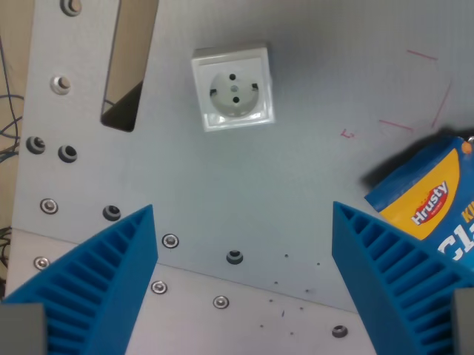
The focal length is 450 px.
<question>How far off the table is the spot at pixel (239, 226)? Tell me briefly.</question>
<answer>It's 0 millimetres up.</answer>
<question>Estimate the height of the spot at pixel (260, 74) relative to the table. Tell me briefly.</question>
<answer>It's 47 millimetres up.</answer>
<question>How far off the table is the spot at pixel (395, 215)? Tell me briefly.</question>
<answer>It's 35 millimetres up.</answer>
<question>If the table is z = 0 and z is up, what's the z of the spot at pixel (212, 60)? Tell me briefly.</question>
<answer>Its height is 43 millimetres.</answer>
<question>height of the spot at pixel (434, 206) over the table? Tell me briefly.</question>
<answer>Its height is 32 millimetres.</answer>
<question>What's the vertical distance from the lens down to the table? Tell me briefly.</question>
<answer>It's 410 millimetres up.</answer>
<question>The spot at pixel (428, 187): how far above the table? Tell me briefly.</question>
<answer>It's 32 millimetres up.</answer>
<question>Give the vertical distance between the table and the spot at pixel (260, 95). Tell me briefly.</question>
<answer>It's 46 millimetres up.</answer>
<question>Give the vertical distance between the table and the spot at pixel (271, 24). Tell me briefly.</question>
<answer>It's 0 millimetres up.</answer>
